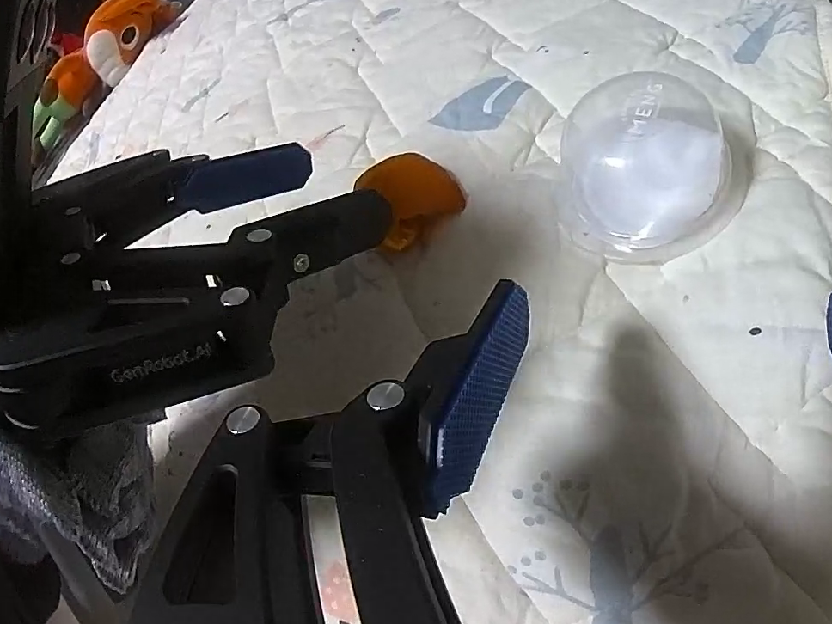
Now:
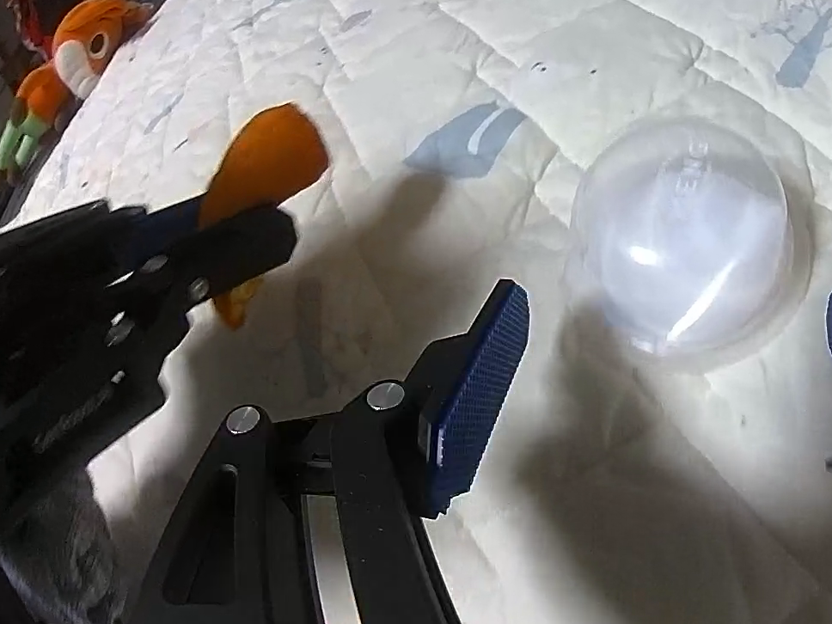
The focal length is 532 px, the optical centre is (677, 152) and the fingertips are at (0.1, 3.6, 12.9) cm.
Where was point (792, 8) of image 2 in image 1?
[753, 5]
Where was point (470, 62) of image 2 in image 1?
[486, 47]
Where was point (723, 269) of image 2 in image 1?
[675, 185]
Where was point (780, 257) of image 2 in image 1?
[720, 175]
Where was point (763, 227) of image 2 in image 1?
[706, 151]
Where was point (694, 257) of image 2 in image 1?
[652, 175]
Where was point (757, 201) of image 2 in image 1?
[703, 134]
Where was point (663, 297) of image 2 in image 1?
[628, 206]
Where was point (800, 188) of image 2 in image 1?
[744, 135]
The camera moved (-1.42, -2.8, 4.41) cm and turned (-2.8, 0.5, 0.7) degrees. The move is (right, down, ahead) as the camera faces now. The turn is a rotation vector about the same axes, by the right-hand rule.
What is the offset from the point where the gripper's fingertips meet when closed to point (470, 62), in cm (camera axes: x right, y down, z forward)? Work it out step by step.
Match in image 1: (486, 47)
Lens distortion: small
Corrected for the turn = (486, 47) rotated by (2.8, -0.5, -0.7) degrees = (477, 22)
Shift in y = 22 - 62 = -40 px
Pixels from centre = 22 - 152 = -130 px
Depth = (focal length * move down - pixels from centre * move ahead) / shift = (532 * (-2.8) - (-130) * 4.41) / (-40) = (-1489.6 - (-573.3)) / (-40) = -916.3 / (-40) = 22.9 cm
Right of the camera ≈ -9.5 cm
Down from the camera ≈ -4.1 cm
From the fingertips = (right, down, depth) - fingertips = (-9.5, -4.1, 22.9) - (0.1, 3.6, 12.9) = (-9.6, -7.7, 10.0) cm
Between the fingers? no
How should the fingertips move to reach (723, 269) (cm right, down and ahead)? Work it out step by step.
Match in image 1: (675, 185)
Lens distortion: small
Corrected for the turn = (675, 185) rotated by (2.8, -0.5, -0.7) degrees = (671, 159)
Shift in y = 159 - 269 = -110 px
Pixels from centre = 159 - 152 = 7 px
Depth = (focal length * move down - pixels from centre * move ahead) / shift = (532 * (-2.8) - 7 * 4.41) / (-110) = (-1489.6 - 30.87) / (-110) = -1520.47 / (-110) = 13.8 cm
Right of the camera = (x - centre x) * depth / focal length = (723 - 677) * 13.8 / 532 = 1.2 cm
Down from the camera = (y - centre y) * depth / focal length = (269 - 152) * 13.8 / 532 = 3.0 cm
From the fingertips = (right, down, depth) - fingertips = (1.2, 3.0, 13.8) - (0.1, 3.6, 12.9) = (1.1, -0.6, 0.9) cm
Between the fingers? maybe
